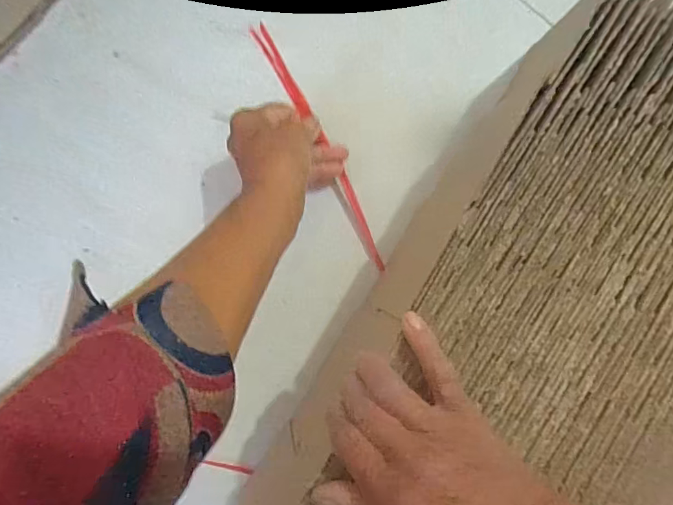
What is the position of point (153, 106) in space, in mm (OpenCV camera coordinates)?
(-170, -135, 443)

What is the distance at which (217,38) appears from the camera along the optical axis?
0.450m

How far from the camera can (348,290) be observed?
1.395ft

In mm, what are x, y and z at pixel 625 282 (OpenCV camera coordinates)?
(177, 18, 294)

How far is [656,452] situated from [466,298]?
0.471ft

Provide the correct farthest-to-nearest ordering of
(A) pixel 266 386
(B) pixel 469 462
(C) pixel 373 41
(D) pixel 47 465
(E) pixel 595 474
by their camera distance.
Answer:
1. (C) pixel 373 41
2. (A) pixel 266 386
3. (E) pixel 595 474
4. (B) pixel 469 462
5. (D) pixel 47 465

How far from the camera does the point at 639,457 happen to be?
0.285 m

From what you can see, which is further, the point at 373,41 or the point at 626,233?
the point at 373,41

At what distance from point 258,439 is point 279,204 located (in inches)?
8.66

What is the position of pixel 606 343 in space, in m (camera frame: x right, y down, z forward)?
(0.164, 0.055, 0.291)

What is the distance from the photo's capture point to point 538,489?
259 mm

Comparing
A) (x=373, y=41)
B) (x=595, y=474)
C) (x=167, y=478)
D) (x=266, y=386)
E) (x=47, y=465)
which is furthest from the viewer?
(x=373, y=41)

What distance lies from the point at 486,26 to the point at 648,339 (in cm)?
30.7

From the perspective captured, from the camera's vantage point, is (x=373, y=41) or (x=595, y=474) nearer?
(x=595, y=474)

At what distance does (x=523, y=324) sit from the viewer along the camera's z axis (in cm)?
29.1

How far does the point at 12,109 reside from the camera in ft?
1.429

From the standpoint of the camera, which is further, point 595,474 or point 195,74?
point 195,74

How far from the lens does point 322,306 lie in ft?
1.397

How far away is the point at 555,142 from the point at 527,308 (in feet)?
0.347

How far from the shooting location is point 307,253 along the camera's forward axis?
0.428m

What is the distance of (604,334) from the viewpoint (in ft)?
0.956

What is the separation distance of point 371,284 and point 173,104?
0.809 ft

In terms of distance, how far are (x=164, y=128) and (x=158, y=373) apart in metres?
0.305
